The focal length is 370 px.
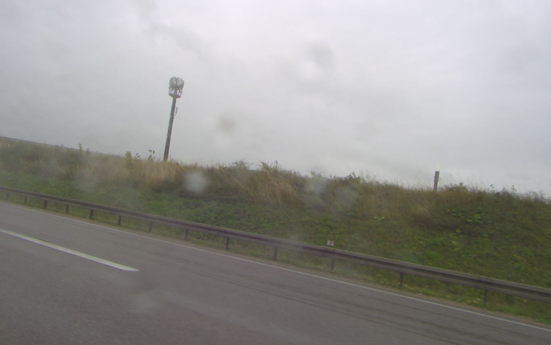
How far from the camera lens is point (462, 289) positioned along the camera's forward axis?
11.3 m

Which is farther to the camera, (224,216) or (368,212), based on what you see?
(224,216)

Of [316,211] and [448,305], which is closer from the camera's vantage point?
[448,305]

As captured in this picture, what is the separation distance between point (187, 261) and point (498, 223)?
11.3 m

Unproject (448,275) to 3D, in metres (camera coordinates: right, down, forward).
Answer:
(4.45, 2.56, 9.89)

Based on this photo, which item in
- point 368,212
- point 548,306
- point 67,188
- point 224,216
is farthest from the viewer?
point 67,188

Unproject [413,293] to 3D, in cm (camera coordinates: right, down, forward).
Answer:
(339, 288, 934)

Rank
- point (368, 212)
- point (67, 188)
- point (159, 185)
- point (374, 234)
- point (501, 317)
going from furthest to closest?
point (67, 188)
point (159, 185)
point (368, 212)
point (374, 234)
point (501, 317)

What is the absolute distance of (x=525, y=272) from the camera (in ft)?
38.9

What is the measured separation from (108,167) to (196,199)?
31.3ft

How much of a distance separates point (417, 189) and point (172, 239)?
35.1 ft

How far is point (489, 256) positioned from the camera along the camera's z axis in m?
12.7

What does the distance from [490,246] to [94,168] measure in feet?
78.1

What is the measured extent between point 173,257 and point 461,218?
36.1 feet

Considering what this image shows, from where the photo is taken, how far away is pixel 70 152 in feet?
94.0

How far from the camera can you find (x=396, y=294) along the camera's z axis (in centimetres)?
849

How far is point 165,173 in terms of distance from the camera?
22573 millimetres

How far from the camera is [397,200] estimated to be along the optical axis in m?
16.2

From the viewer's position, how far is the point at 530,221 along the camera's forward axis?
1356cm

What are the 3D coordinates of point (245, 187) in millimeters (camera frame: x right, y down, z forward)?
(-1572, 777, 19335)

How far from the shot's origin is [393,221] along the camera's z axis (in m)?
15.1

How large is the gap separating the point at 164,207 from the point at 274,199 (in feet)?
18.7

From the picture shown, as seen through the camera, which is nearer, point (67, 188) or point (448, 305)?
point (448, 305)
